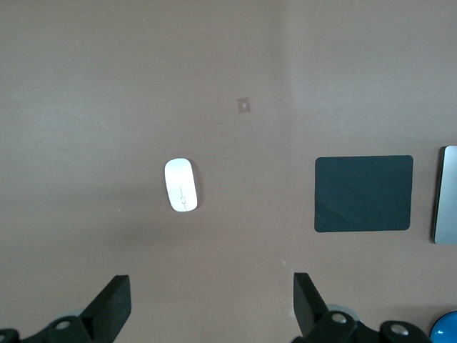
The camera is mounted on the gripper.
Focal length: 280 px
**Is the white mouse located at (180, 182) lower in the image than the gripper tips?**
no

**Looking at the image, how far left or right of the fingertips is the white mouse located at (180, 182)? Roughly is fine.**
left 0.10 m

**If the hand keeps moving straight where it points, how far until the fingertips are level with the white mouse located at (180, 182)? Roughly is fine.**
approx. 0.42 m

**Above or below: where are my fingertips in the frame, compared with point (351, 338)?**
above

